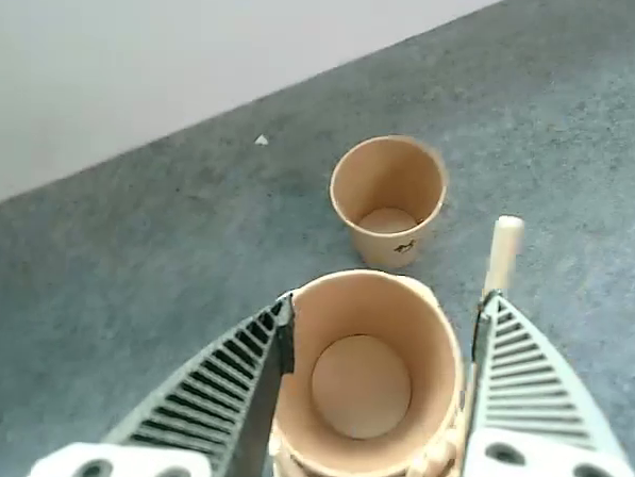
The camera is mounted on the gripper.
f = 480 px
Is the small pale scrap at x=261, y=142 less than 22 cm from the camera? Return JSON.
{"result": false}
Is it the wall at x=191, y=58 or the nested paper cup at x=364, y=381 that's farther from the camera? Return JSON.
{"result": "wall"}
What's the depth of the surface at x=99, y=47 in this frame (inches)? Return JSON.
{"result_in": 15.3}
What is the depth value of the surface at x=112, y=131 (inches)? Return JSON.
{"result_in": 18.1}
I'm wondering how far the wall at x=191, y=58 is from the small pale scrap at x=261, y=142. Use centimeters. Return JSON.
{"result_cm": 9.5}
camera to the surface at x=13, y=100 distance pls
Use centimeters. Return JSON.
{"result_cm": 39.9}
